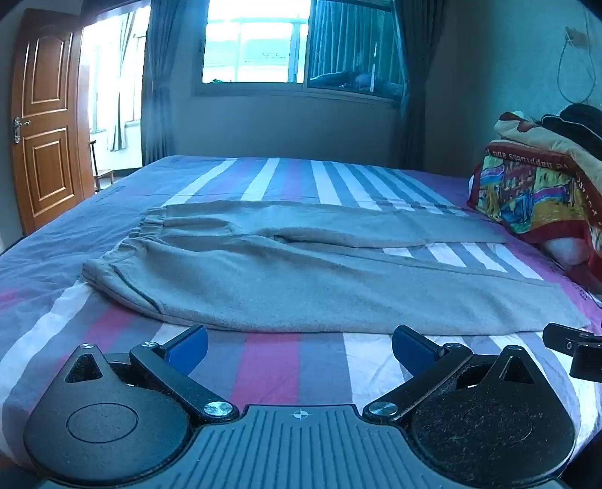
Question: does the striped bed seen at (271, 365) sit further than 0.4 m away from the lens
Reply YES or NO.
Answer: NO

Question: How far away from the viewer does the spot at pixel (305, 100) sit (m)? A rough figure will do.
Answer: 1.72

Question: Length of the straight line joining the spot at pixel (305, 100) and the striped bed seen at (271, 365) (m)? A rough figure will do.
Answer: 1.90

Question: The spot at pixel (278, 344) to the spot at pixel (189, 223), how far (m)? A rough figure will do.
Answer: 0.33

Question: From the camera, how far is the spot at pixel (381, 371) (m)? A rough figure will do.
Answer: 0.25

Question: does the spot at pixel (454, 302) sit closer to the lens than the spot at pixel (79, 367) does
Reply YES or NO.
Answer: NO

